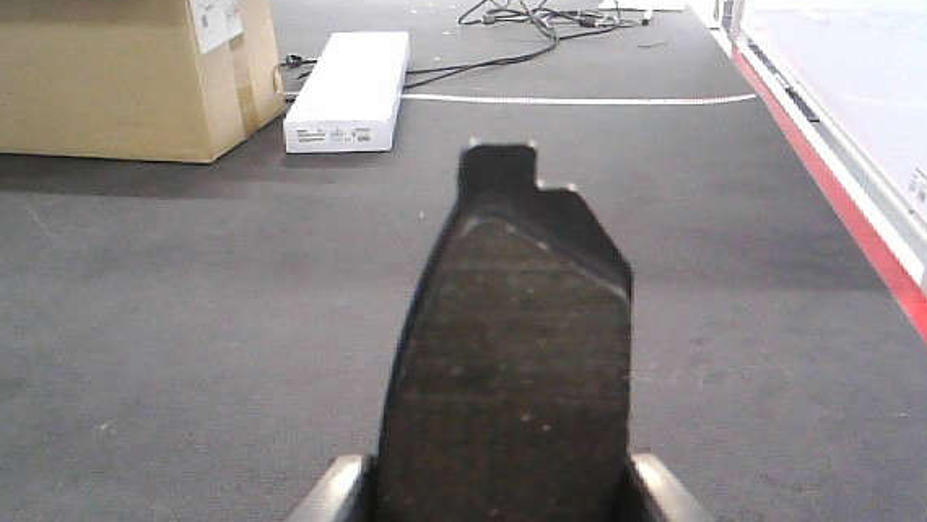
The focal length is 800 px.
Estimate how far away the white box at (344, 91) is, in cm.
115.2
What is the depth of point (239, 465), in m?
0.524
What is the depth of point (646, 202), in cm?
91.1
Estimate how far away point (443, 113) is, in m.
1.226
